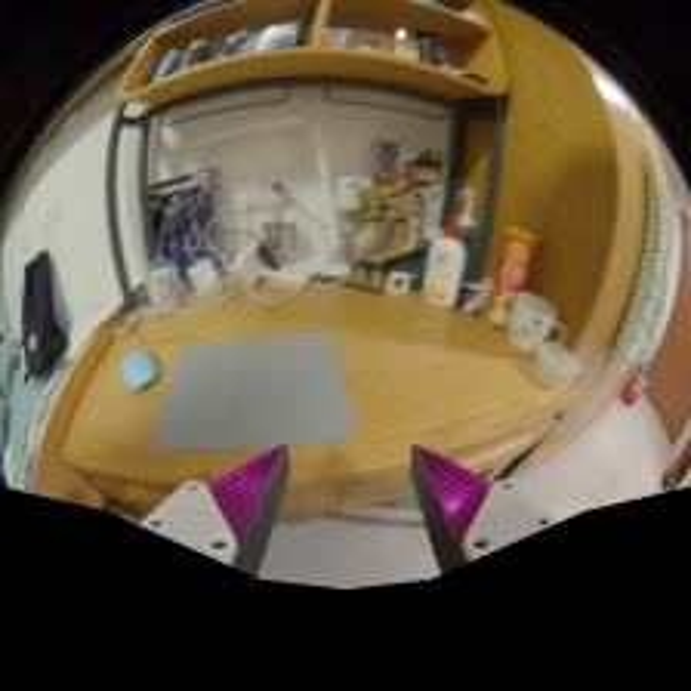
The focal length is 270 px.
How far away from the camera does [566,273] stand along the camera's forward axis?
31.9 centimetres

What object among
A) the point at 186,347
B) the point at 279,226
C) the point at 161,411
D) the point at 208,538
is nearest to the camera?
the point at 208,538

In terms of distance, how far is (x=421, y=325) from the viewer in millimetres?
420

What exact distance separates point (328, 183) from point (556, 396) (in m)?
0.589

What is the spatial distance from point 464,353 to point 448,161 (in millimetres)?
477

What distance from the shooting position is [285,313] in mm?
428

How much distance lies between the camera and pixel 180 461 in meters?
0.200

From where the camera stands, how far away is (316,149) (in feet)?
1.546

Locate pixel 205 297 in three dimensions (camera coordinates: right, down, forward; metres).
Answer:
(-0.269, -0.090, 0.461)

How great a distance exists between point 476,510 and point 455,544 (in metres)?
0.021

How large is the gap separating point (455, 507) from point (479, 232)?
0.551m

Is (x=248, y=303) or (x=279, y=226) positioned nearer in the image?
(x=248, y=303)

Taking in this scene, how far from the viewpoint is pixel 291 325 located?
395 mm

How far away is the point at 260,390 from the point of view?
0.284 meters

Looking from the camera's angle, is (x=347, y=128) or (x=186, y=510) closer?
(x=186, y=510)

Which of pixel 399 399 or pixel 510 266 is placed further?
pixel 510 266

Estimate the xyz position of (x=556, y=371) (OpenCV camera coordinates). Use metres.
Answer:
(0.298, 0.038, 0.292)

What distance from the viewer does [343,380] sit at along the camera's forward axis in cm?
30.7

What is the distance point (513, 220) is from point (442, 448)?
0.449m

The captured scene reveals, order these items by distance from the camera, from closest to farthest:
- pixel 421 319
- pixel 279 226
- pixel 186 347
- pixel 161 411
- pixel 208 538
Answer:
1. pixel 208 538
2. pixel 161 411
3. pixel 186 347
4. pixel 421 319
5. pixel 279 226

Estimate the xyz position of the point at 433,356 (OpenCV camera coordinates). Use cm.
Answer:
(11.9, 1.6, 35.4)

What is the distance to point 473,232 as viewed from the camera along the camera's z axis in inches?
18.86

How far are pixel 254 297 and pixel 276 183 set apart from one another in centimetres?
26.4
